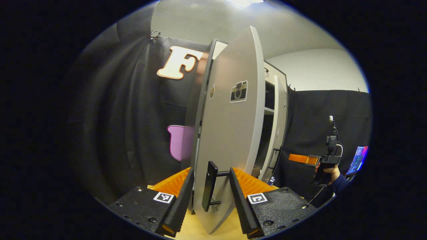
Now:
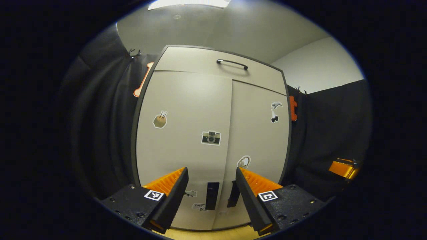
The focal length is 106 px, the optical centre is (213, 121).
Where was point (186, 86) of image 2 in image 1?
hidden
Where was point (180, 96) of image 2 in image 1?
hidden
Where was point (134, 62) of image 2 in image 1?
[153, 43]
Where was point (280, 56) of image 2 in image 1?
[279, 56]
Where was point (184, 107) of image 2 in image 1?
hidden
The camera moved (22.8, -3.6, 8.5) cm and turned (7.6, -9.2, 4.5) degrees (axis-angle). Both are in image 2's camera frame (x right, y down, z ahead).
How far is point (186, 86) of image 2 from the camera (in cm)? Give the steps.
In image 1: hidden, so can't triangulate
Depth ~ 25.6 cm
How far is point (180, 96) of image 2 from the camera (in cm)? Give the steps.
In image 1: hidden, so can't triangulate
Depth ~ 24.8 cm
